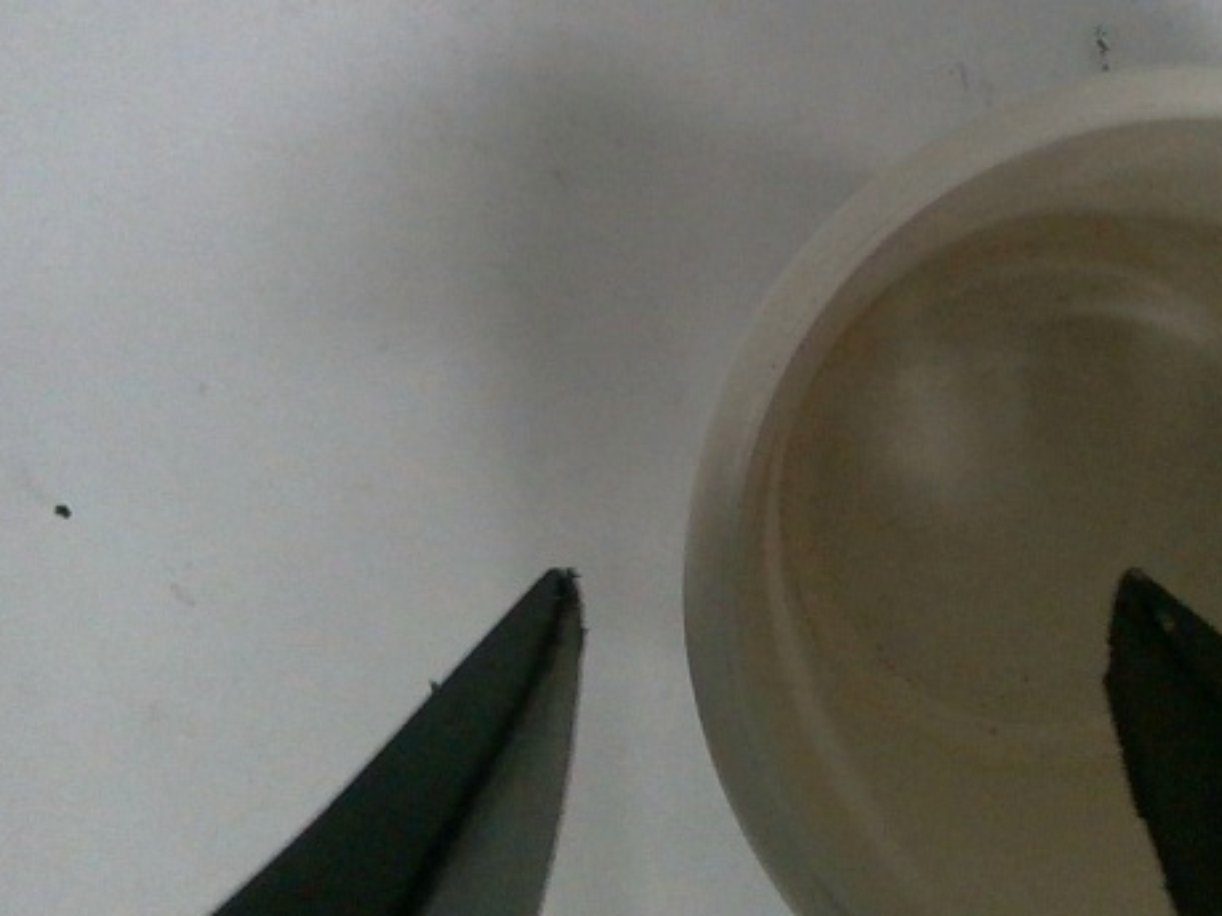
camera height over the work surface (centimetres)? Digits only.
17.7
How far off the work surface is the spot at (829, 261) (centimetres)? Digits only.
8.2
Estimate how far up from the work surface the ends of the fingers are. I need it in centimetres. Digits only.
7.4
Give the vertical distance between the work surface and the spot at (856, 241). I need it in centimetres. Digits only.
8.3
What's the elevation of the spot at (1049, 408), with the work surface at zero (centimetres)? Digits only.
0.0
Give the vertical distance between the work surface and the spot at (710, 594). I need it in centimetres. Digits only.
8.1
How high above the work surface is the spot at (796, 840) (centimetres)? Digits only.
8.2
